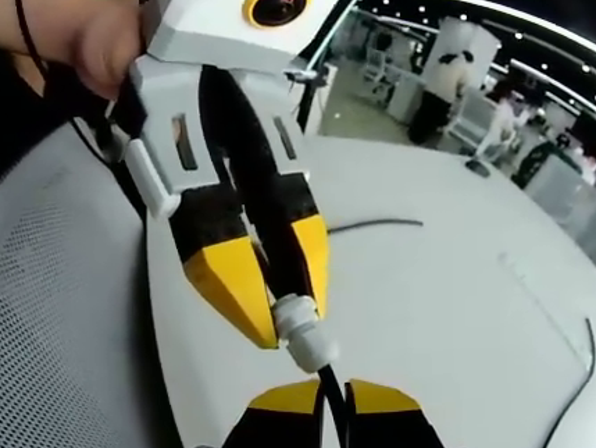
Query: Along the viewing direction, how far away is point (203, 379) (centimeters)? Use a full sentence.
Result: As far as I can tell, point (203, 379) is 21.7 centimetres from the camera.
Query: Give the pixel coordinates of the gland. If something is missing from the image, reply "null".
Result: (304, 333)
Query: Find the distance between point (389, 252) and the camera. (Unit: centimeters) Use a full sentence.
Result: Along the camera's viewing axis, point (389, 252) is 40.8 centimetres out.
